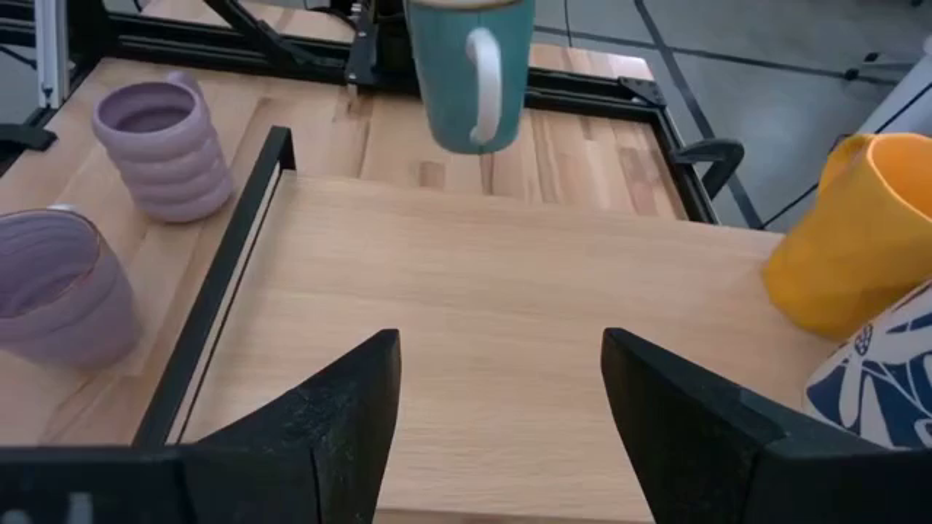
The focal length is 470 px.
Q: If the ribbed purple mug near (172, 184) slides right in the image, does the sideways gap between it and the blue-patterned white mug near (868, 387) get smaller?
A: yes
Q: Hauling the blue-patterned white mug near (868, 387) over to the ribbed purple mug near (172, 184), which side of the blue-patterned white mug near (868, 387) is the leading side, right or left?
A: left
Q: Assuming identical actual sizes, which would cover more pixels: the ribbed purple mug near (172, 184) or the blue-patterned white mug near (868, 387)?
A: the blue-patterned white mug
